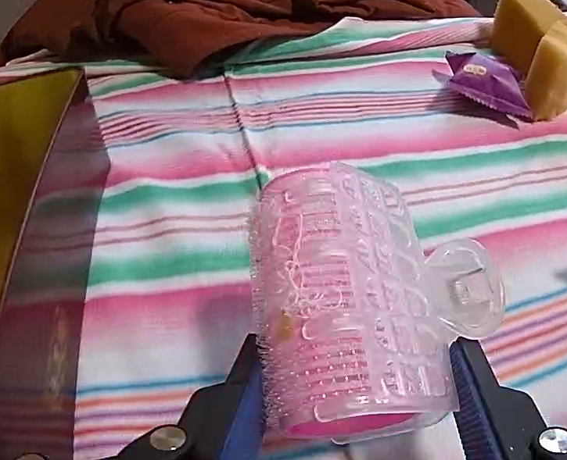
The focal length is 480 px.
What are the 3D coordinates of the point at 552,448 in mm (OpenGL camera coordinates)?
(45, -39, -68)

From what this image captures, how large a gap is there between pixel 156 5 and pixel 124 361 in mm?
254

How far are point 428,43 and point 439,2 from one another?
25.8 cm

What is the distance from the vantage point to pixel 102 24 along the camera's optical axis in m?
0.32

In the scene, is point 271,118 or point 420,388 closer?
point 420,388

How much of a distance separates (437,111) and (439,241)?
0.403ft

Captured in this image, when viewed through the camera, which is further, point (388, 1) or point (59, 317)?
point (388, 1)

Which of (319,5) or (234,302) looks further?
(319,5)

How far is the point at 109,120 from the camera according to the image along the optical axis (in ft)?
0.89

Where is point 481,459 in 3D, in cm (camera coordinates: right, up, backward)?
(3.6, -4.5, -7.9)

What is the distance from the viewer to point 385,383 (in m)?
0.09

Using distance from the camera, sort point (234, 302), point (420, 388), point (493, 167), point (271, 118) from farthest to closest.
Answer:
point (271, 118) → point (493, 167) → point (234, 302) → point (420, 388)

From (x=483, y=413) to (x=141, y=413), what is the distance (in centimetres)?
10.2

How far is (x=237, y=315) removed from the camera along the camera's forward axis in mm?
166

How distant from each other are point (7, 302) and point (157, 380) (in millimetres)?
59

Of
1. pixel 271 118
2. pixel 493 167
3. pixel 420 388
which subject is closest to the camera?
pixel 420 388

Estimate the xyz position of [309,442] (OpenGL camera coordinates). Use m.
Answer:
(0.006, -0.061, -0.129)

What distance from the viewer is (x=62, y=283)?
149 mm

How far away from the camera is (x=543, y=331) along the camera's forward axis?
0.512 feet

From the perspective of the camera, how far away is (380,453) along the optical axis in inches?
4.95

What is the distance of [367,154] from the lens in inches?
9.67

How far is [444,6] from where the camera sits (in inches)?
21.52
